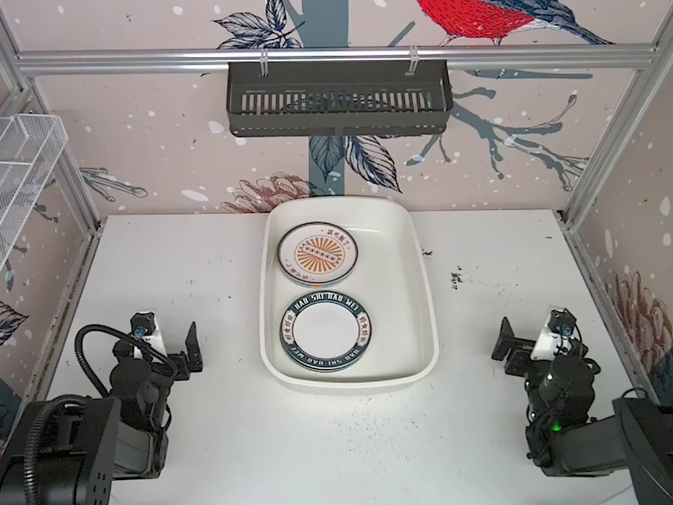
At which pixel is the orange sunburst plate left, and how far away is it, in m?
(312, 254), 1.133 m
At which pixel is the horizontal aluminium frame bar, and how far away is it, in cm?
(333, 59), 92.7 cm
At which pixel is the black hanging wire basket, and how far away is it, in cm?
(263, 98), 95.6 cm
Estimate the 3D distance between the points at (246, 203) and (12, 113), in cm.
52.3
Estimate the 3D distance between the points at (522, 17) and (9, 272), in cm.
107.4
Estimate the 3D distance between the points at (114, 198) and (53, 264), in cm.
21.1
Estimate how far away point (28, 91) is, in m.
0.971
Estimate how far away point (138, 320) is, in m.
0.779
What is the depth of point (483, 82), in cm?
101.9
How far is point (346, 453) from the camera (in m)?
0.878
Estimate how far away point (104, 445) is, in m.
0.496
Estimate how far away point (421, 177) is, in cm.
120.4
